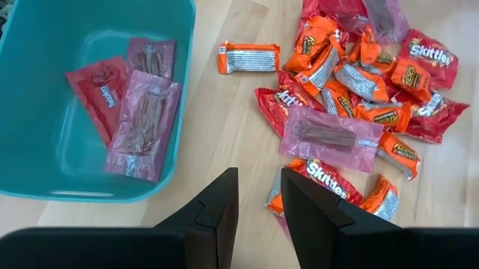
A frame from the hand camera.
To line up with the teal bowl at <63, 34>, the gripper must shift left.
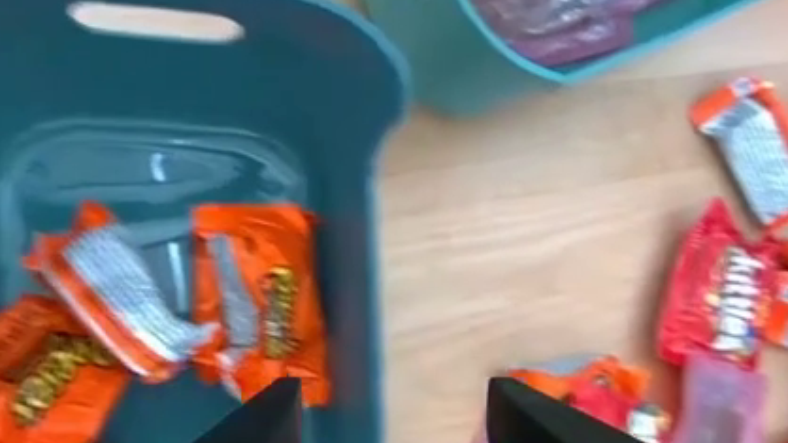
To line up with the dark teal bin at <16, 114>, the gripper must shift left.
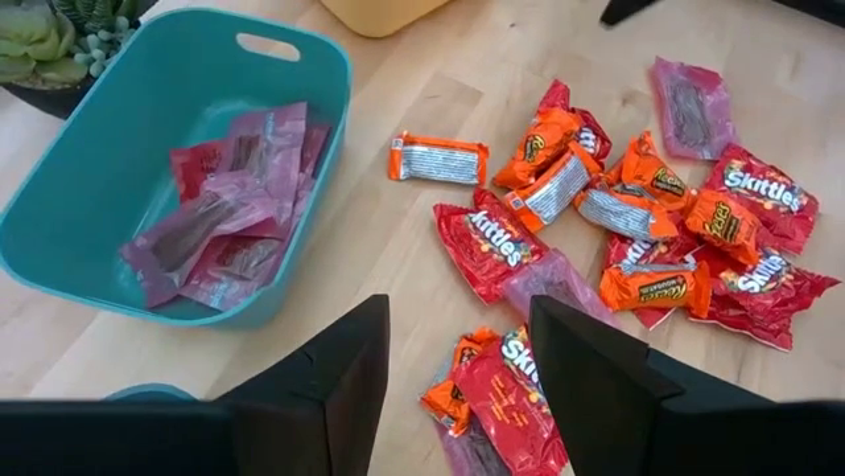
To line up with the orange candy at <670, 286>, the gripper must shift right.
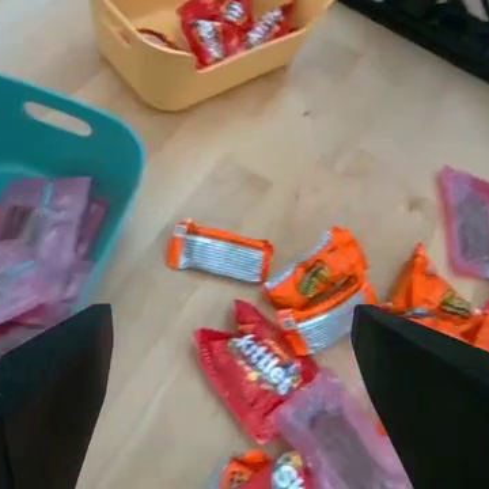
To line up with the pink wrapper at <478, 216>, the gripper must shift right.
